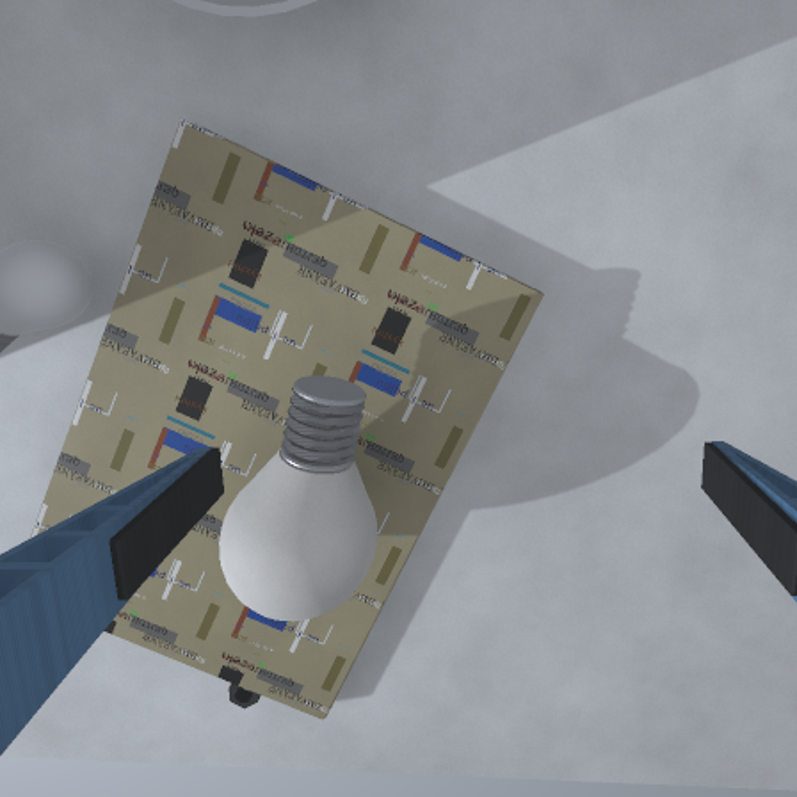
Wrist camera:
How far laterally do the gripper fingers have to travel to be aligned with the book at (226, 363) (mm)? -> left: 94 mm
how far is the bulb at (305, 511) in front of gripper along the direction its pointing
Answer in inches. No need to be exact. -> 2 in
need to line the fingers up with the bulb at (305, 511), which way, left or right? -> left
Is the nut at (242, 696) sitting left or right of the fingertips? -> left
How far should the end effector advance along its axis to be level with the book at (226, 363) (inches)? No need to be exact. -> 4 in
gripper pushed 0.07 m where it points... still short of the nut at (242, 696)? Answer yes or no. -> yes
